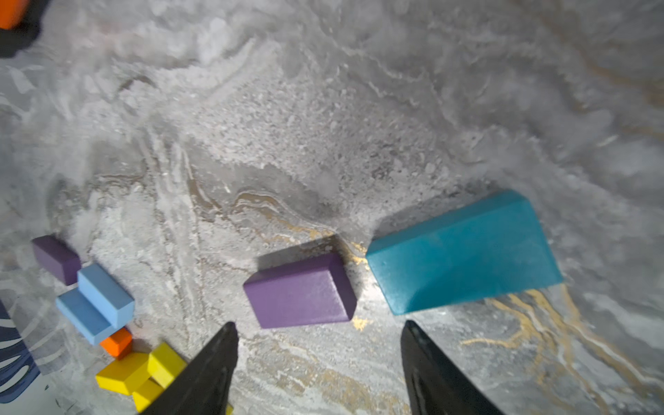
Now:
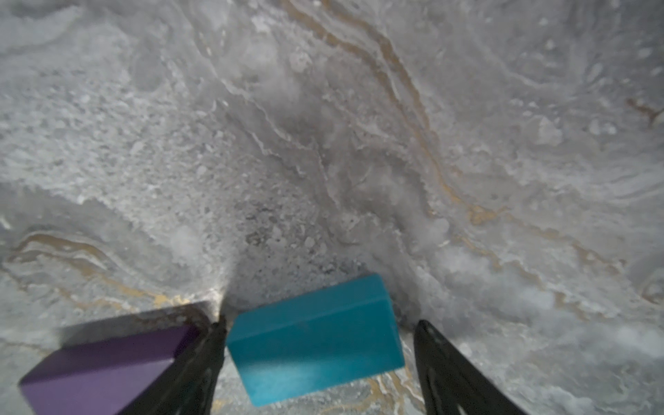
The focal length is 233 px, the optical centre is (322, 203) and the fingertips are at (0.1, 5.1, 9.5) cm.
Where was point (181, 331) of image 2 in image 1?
[330, 255]
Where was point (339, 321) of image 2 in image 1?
[470, 232]
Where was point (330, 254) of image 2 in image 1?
[453, 176]
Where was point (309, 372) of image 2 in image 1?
[443, 285]
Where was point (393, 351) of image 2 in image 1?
[542, 264]
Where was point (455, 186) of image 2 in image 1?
[616, 64]
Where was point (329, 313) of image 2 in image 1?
[458, 225]
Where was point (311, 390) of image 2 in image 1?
[443, 303]
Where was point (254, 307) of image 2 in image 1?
[384, 234]
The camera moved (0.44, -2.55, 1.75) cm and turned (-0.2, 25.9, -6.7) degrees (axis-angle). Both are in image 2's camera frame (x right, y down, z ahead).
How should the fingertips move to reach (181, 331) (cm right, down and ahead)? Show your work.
Same point in image 1: (330, 255)
Lens distortion: small
Without the rotation = (330, 255) rotated by (0.2, -25.9, 6.7) degrees = (212, 253)
Parallax in y = 253 - 331 = -78 px
Pixels from centre = 253 - 203 = 50 px
Depth = (focal length * move down - pixels from centre * move ahead) / parallax = (233 * (-2.55) - 50 * 1.75) / (-78) = (-594.15 - 87.5) / (-78) = -681.65 / (-78) = 8.7 cm
Right of the camera: about -5.3 cm
Down from the camera: about 4.5 cm
From the fingertips = (right, down, depth) - fingertips = (-5.3, 4.5, 8.7) - (0.1, 5.1, 9.5) = (-5.4, -0.6, -0.8) cm
Between the fingers? no
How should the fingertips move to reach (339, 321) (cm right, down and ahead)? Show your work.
Same point in image 1: (470, 232)
Lens distortion: small
Without the rotation = (470, 232) rotated by (0.2, -25.9, 6.7) degrees = (345, 236)
Parallax in y = 236 - 321 = -85 px
Pixels from centre = 236 - 203 = 33 px
Depth = (focal length * move down - pixels from centre * move ahead) / parallax = (233 * (-2.55) - 33 * 1.75) / (-85) = (-594.15 - 57.75) / (-85) = -651.9 / (-85) = 7.7 cm
Right of the camera: about 0.5 cm
Down from the camera: about 3.6 cm
From the fingertips = (right, down, depth) - fingertips = (0.5, 3.6, 7.7) - (0.1, 5.1, 9.5) = (0.4, -1.5, -1.8) cm
Between the fingers? no
